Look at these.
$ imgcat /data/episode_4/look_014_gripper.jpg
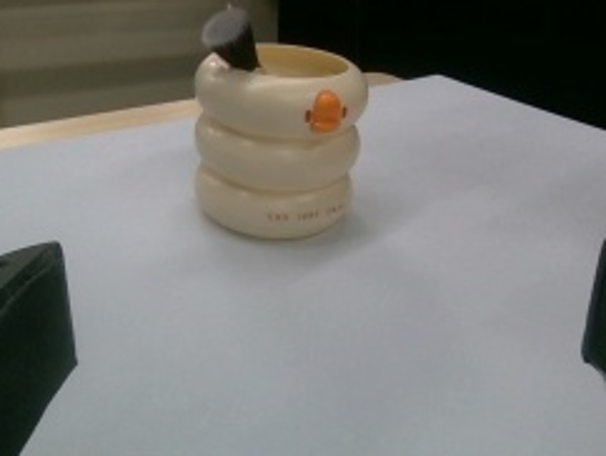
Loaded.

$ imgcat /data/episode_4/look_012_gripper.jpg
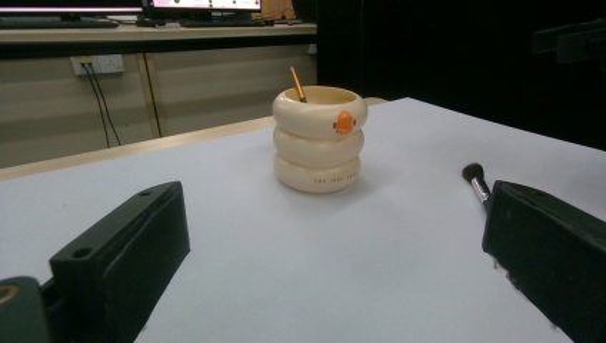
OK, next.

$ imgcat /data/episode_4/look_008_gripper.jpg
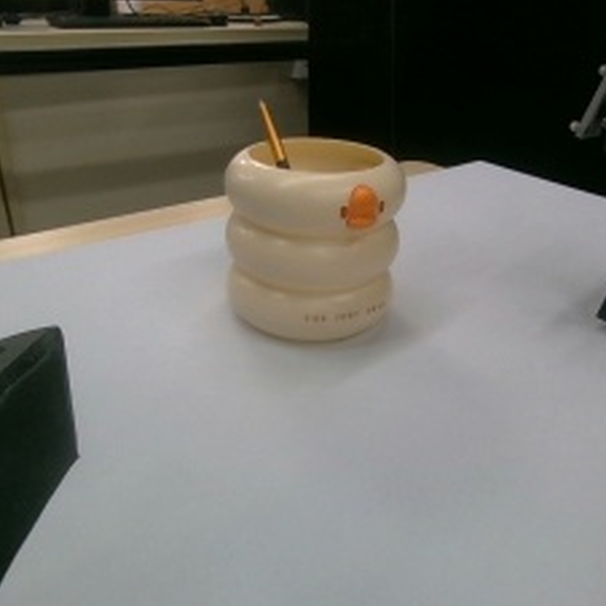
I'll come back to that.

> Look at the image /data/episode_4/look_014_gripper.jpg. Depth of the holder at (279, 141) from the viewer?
About 0.298 meters.
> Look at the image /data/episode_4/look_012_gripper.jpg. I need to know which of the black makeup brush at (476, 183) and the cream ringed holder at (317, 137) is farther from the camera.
The black makeup brush.
